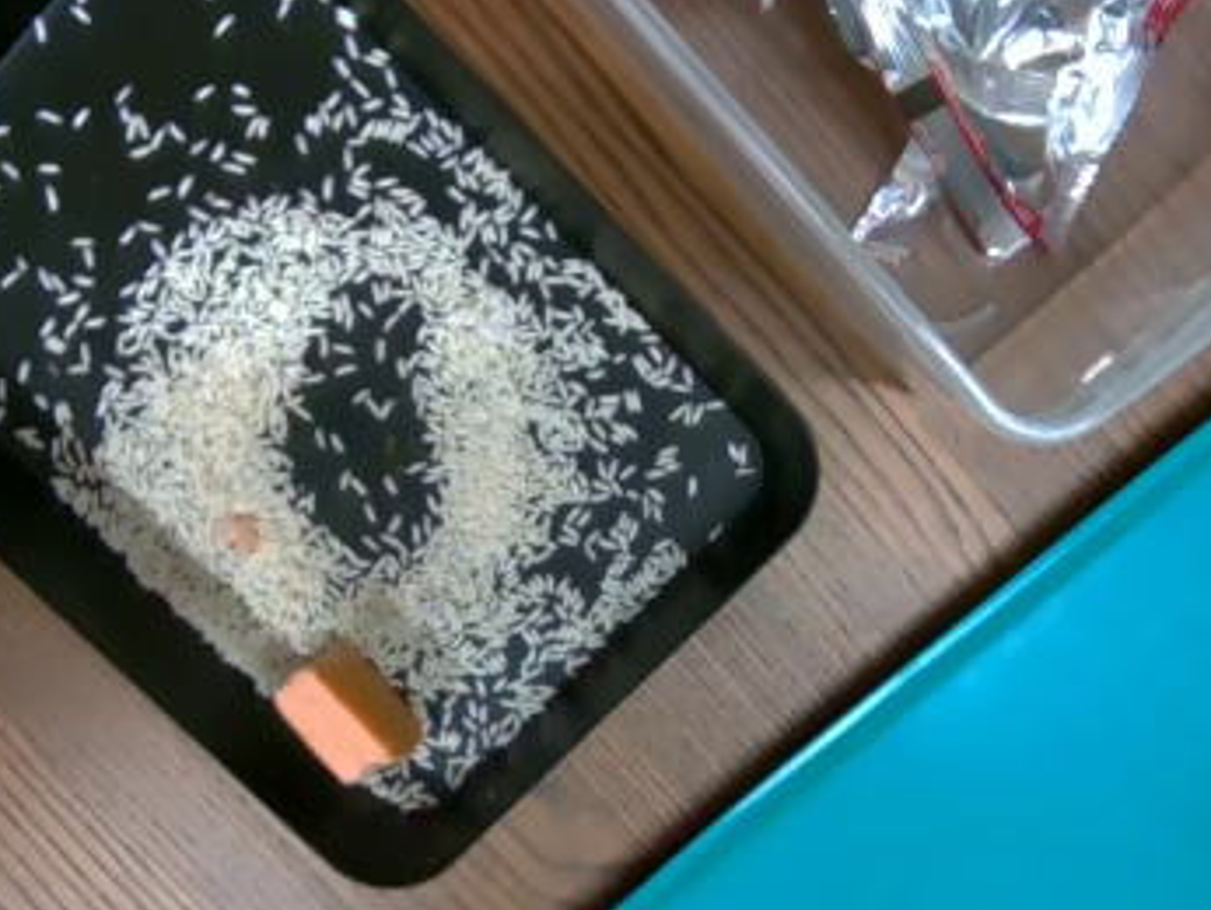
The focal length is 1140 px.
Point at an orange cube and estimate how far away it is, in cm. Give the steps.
Pixel: (348, 715)
Edges: (304, 665), (387, 760)
Size in the image = sqrt((387 - 304)^2 + (760 - 665)^2) = 126 px
Actual size: about 3.6 cm
Depth = focal length * actual size / size in the image = 1140 * 3.6 / 126 = 32.6 cm
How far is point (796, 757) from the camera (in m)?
0.354
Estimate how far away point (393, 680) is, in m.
0.359
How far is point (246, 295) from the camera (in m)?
0.339
